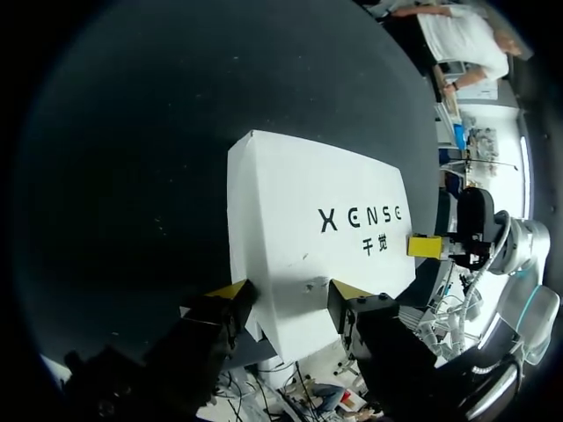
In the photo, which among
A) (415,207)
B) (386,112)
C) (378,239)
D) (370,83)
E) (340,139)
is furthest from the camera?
(415,207)

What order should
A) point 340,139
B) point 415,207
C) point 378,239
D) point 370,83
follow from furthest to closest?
point 415,207
point 370,83
point 340,139
point 378,239

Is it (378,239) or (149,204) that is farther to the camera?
(378,239)

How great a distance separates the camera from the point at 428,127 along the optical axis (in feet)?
1.31

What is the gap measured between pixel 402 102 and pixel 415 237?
0.30 meters

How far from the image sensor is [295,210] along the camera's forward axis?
10.8 cm

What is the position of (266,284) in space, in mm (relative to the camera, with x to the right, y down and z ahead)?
(-13, 37, 98)

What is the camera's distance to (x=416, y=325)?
1253 millimetres

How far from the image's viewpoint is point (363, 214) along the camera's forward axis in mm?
142

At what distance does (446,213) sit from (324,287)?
1092 mm

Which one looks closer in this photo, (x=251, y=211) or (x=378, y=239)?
(x=251, y=211)

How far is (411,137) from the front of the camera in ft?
1.01

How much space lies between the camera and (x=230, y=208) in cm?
12.7

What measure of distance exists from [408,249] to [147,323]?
279 millimetres

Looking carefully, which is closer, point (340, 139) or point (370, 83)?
point (340, 139)

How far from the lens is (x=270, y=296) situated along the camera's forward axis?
96mm

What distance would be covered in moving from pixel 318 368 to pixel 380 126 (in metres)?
2.36

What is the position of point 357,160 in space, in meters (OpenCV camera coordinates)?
(0.059, -0.049, 0.148)

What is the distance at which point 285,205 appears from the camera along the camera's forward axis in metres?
0.10

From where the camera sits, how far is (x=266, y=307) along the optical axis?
10.1cm

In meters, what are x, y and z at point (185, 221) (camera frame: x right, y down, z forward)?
(-0.073, 0.003, 0.115)

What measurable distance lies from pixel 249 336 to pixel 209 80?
233 millimetres

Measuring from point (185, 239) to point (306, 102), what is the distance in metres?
0.16
